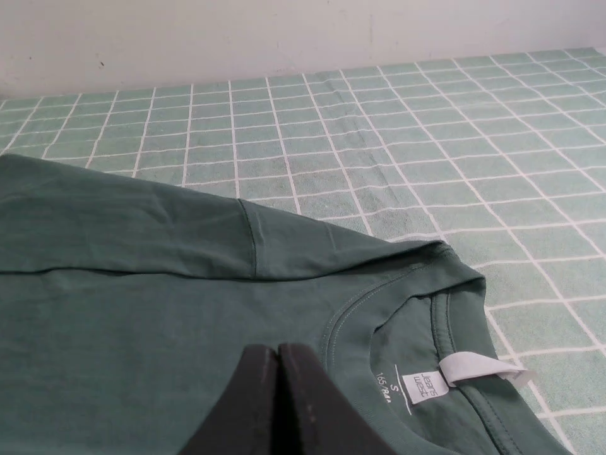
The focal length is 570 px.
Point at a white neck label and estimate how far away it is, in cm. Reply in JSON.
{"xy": [480, 370], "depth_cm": 30.1}
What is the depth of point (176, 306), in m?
0.375
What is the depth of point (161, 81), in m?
0.752
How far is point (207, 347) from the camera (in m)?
0.343
